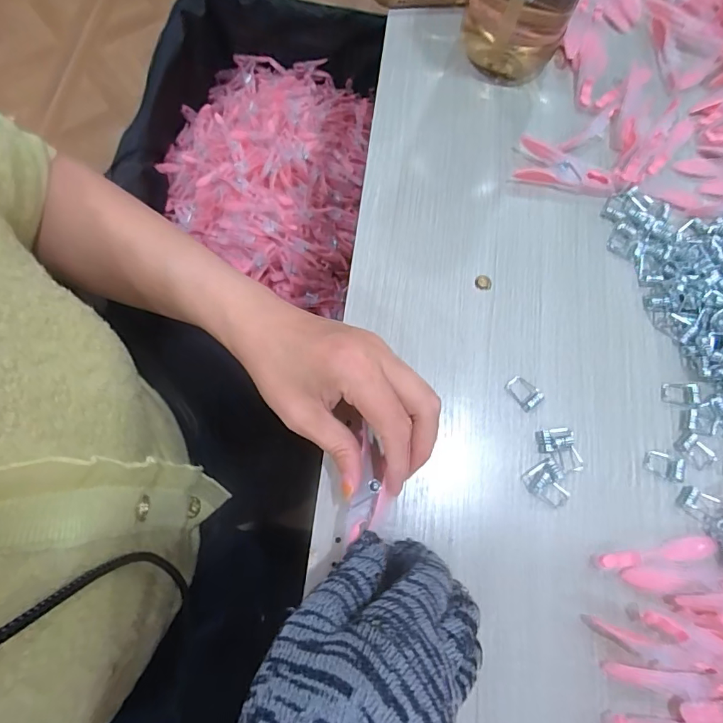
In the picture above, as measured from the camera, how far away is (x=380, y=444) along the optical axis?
0.284 m

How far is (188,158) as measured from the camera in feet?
2.533

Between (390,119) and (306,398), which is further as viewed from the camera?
(390,119)

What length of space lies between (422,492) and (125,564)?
0.167 meters

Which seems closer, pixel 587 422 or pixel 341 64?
pixel 587 422

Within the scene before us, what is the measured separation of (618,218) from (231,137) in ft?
2.150

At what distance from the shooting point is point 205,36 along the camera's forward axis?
3.051 ft

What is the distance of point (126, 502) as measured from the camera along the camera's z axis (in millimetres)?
242

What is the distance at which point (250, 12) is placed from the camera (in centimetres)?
85.9

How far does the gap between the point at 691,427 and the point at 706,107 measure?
11.11 inches

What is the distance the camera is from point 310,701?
169 mm

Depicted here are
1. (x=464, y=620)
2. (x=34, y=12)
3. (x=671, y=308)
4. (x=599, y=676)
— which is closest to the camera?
(x=464, y=620)

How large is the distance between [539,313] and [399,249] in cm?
11.0

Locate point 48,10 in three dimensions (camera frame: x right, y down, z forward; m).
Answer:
(-0.897, -1.007, 1.294)

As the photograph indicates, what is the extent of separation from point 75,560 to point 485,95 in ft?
1.397

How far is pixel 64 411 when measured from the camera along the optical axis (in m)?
0.203

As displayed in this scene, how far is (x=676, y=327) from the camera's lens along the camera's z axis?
31.9 cm

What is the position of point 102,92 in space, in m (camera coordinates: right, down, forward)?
(-0.726, -0.756, 1.266)

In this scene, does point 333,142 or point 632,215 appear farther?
point 333,142

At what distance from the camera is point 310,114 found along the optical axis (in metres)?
0.863

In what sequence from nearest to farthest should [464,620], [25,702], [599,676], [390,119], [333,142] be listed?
[25,702] → [464,620] → [599,676] → [390,119] → [333,142]

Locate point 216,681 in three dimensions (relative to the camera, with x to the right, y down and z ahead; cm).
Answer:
(-11.4, 25.1, 35.4)

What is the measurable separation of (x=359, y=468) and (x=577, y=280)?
215 millimetres
